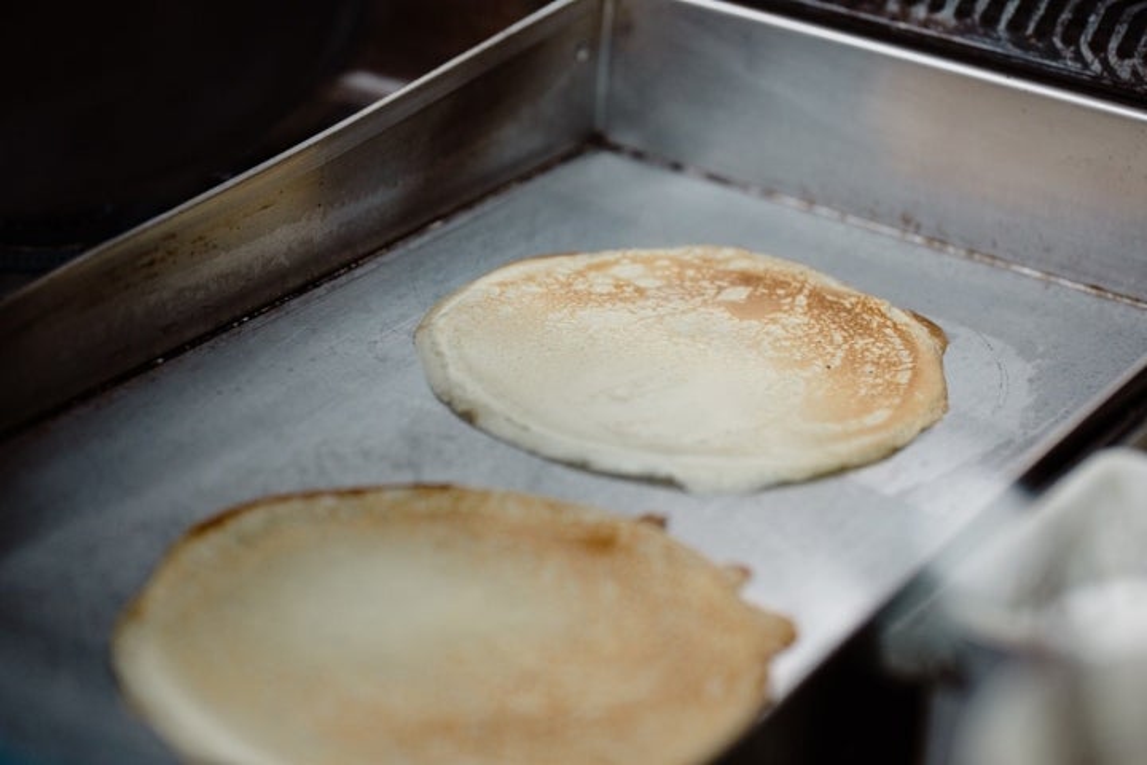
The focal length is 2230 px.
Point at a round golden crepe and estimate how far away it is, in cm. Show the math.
Position in the image: (684, 367)
Edges: (416, 343), (942, 386)
Span in the image = sqrt((942 - 416)**2 + (386 - 343)**2) = 528 px
True span ~ 19.0 cm
Distance = focal length * true span / span in the image = 2230 * 19.0 / 528 = 80.2 cm
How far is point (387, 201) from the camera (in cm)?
86.6
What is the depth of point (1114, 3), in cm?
87.6
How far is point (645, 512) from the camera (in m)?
0.734
